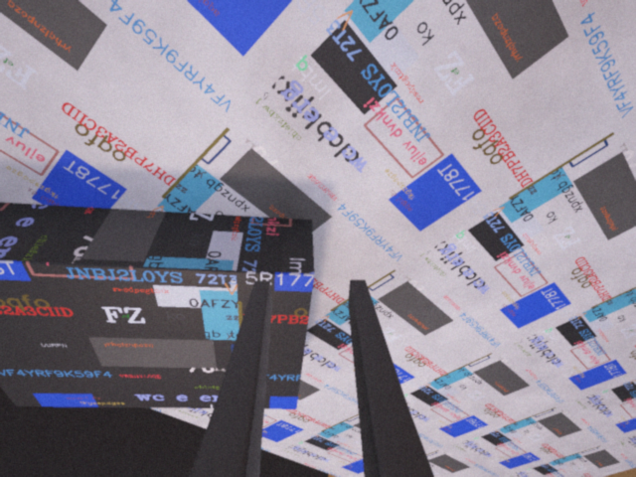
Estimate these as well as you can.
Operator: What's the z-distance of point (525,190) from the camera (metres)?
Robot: around 0.271 m
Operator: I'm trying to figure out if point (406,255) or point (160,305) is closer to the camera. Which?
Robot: point (160,305)
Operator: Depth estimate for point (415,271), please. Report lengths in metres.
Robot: around 0.319 m
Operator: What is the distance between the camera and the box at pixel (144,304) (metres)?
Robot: around 0.248 m
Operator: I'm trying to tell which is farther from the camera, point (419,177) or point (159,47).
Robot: point (419,177)
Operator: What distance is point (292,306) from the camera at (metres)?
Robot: around 0.255 m
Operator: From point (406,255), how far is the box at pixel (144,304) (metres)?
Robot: around 0.193 m
